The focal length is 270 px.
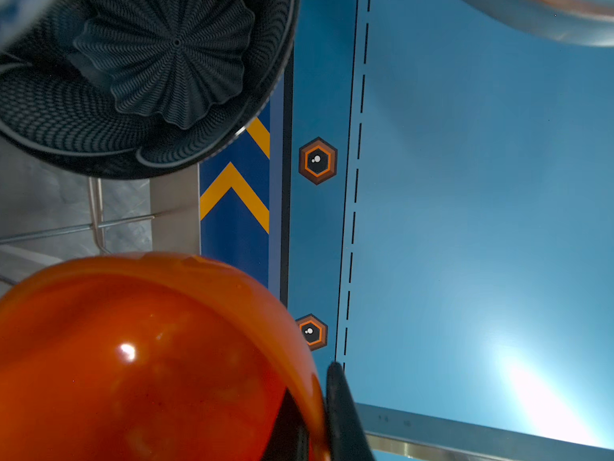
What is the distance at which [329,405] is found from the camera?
0.246 ft

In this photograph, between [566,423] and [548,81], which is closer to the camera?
[548,81]

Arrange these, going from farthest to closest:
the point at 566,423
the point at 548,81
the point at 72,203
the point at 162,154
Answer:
the point at 566,423 → the point at 548,81 → the point at 72,203 → the point at 162,154

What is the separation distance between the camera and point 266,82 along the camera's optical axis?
90 mm

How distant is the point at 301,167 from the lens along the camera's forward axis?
30.5 cm

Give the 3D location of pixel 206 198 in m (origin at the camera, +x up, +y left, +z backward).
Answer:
(0.038, 0.125, -0.341)

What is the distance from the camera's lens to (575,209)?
24.8cm

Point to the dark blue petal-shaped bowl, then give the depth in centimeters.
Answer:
[160,53], 12.4 centimeters

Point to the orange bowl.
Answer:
(131,364)

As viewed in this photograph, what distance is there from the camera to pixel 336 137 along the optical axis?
0.290 m

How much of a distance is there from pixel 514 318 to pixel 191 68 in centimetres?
35.5

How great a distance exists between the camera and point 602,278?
25.4 cm

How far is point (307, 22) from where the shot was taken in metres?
0.274

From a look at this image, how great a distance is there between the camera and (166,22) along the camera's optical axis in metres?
0.121

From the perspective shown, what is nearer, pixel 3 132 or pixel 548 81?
pixel 3 132

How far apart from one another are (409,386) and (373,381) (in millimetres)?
43

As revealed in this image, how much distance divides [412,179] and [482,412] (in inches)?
10.65

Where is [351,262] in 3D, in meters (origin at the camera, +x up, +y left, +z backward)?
(-0.034, -0.052, -0.313)

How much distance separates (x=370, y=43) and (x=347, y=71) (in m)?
0.033
